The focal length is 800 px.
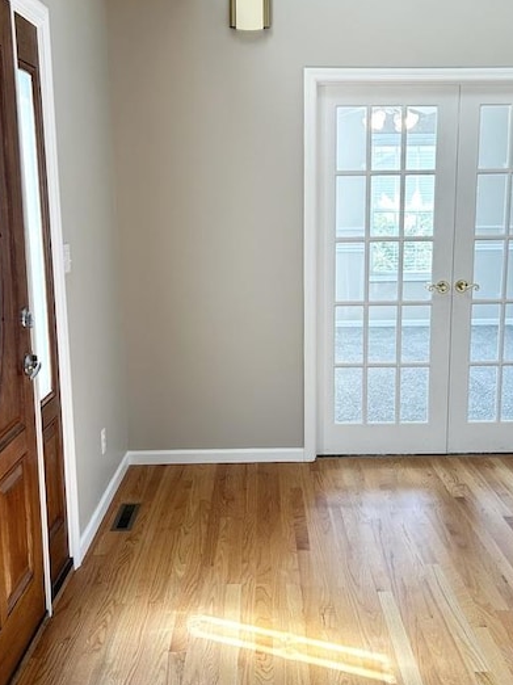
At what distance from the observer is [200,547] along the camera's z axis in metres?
3.53

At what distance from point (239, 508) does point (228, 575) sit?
721mm

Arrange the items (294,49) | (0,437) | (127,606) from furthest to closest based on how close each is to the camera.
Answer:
(294,49)
(127,606)
(0,437)

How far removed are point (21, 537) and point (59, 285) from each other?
3.39 ft

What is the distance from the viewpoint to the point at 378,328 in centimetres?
459

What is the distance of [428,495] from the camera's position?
410 centimetres

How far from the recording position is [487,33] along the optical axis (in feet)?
13.9

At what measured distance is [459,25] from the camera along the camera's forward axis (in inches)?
166

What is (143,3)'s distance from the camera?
4.23 m

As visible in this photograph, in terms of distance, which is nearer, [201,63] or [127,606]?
[127,606]

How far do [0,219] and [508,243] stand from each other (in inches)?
117

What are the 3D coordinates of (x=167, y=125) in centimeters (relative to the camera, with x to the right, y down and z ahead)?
(-47, -116, 432)

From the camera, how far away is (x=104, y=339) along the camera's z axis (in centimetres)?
407

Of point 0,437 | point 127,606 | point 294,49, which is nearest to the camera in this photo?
point 0,437

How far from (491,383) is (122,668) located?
285cm

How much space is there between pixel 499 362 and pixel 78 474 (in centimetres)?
250

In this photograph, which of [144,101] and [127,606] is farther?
[144,101]

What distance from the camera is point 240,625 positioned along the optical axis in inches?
113

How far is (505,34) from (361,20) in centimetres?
77

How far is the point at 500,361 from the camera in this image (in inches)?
181

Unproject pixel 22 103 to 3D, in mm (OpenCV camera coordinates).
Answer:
(-827, -847, 2885)

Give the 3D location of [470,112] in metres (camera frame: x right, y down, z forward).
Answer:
(1.17, -1.26, 4.39)

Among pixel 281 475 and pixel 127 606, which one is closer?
pixel 127 606
